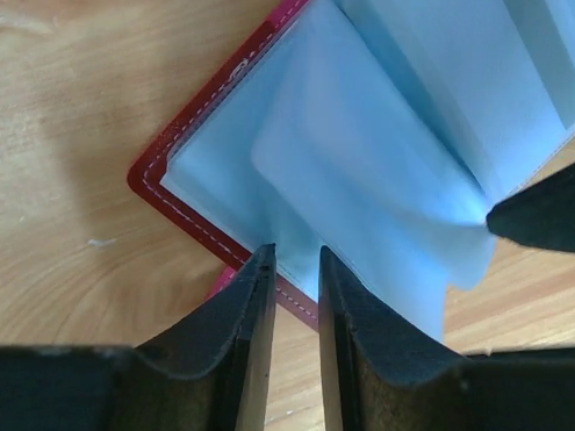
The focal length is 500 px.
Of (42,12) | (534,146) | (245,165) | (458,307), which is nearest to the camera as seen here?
(42,12)

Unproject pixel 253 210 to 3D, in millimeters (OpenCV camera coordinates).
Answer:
(-10, -1, 146)

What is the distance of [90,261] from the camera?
14.0 cm

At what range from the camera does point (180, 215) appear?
14.4 centimetres

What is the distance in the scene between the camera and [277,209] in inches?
5.78

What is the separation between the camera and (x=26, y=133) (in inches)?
4.94

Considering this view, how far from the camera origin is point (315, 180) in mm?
145

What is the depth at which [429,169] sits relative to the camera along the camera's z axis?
0.157 m

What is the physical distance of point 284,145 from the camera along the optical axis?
0.140m

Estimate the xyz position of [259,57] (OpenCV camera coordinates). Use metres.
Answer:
(-0.008, -0.043, 0.136)

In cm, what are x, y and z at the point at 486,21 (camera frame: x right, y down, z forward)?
(6.0, -5.9, 14.8)

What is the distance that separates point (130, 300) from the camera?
0.483ft

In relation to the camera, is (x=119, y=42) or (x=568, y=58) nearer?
(x=119, y=42)

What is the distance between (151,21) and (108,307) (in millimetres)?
80

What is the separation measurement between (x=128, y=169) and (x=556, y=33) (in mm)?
139

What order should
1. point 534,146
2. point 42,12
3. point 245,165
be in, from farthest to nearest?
point 534,146, point 245,165, point 42,12

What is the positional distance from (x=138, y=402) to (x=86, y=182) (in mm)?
111

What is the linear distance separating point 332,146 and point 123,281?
0.071 m

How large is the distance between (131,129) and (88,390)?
111mm

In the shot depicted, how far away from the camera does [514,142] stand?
16.4 centimetres

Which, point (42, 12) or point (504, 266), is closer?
point (42, 12)

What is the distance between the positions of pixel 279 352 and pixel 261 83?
0.292 feet

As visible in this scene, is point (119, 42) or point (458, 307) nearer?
point (119, 42)
